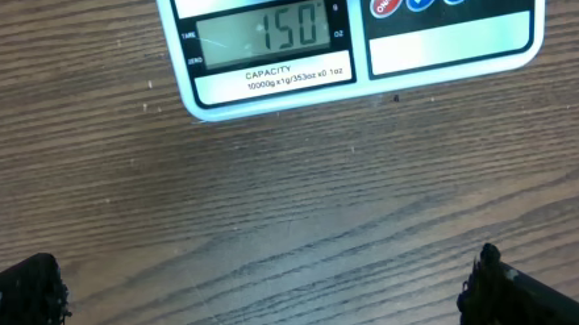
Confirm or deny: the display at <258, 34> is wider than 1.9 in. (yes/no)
No.
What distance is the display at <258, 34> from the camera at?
About 17.3 cm.
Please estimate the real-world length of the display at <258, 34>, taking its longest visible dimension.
Estimated 5.2 cm.
